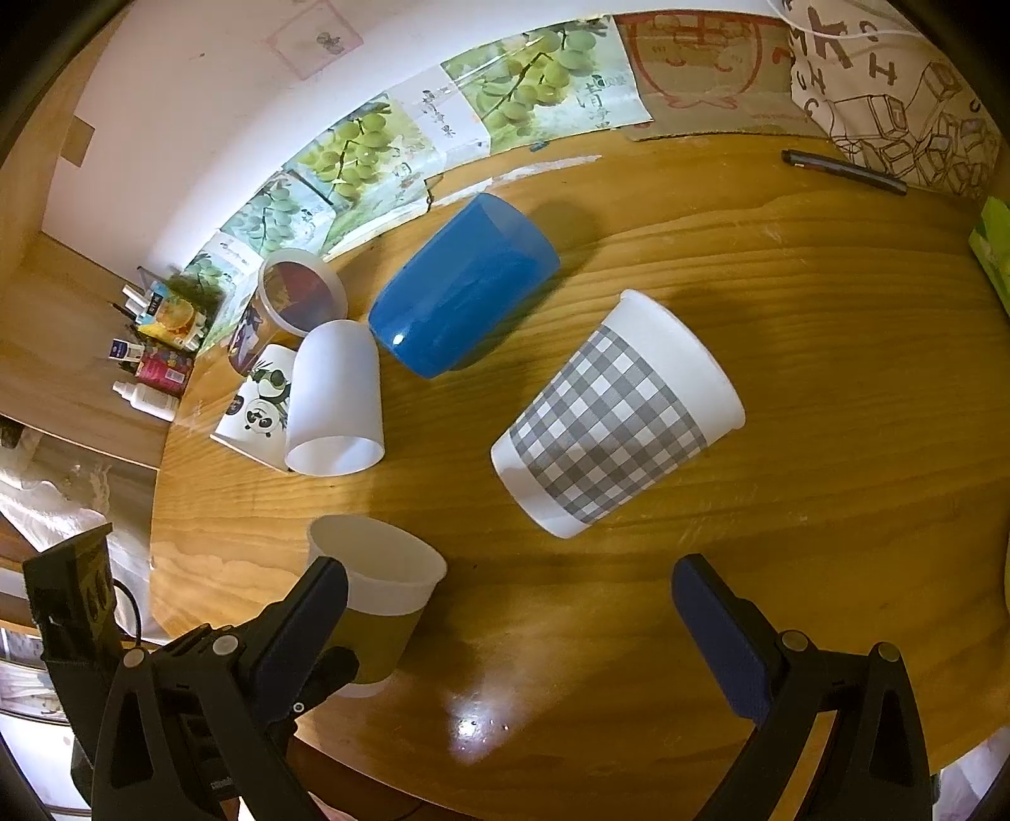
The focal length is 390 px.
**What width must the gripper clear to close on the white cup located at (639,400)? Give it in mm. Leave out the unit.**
55

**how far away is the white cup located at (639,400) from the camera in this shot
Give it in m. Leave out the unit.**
0.122

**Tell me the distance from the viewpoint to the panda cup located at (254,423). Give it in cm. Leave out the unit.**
23.2

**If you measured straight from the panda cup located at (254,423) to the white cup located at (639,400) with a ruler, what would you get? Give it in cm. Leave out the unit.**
25.0

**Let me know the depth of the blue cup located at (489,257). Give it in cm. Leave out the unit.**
18.2

